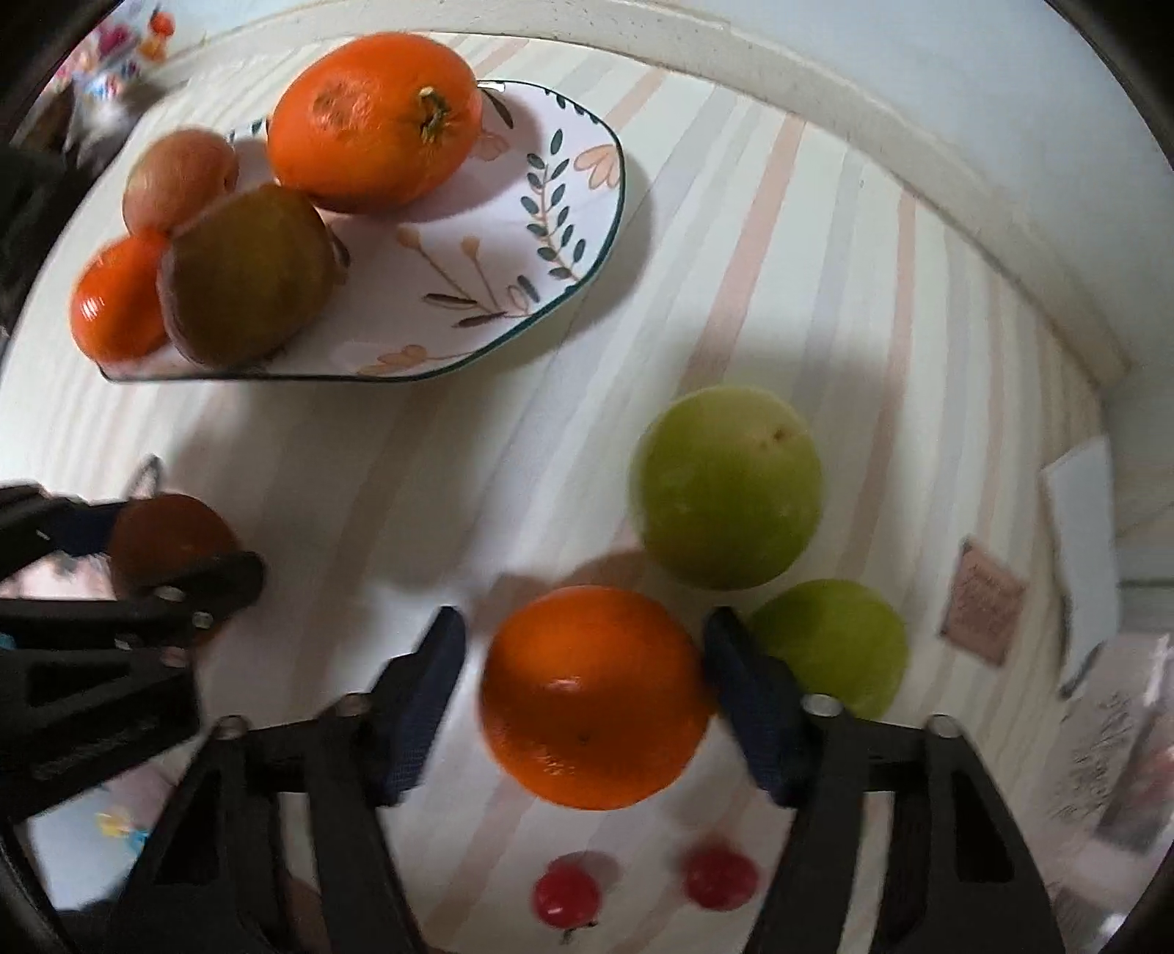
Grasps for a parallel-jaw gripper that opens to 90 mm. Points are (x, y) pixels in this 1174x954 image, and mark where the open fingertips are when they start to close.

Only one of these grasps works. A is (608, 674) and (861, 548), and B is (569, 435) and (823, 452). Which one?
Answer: B

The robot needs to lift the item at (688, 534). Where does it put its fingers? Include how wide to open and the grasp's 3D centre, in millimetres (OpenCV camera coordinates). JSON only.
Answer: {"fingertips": [[665, 373], [748, 622]], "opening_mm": 74, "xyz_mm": [34, -1, 120]}

